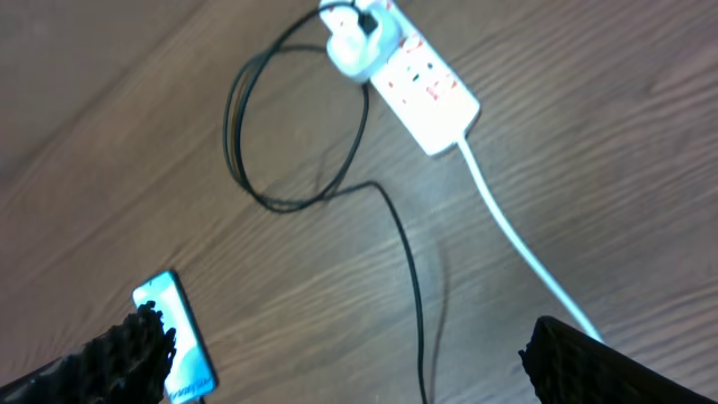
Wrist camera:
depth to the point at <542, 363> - 4 in
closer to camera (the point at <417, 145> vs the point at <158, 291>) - the point at <417, 145>
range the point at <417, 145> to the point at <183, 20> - 14 in
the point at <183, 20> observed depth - 19 in
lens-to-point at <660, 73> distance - 12 in
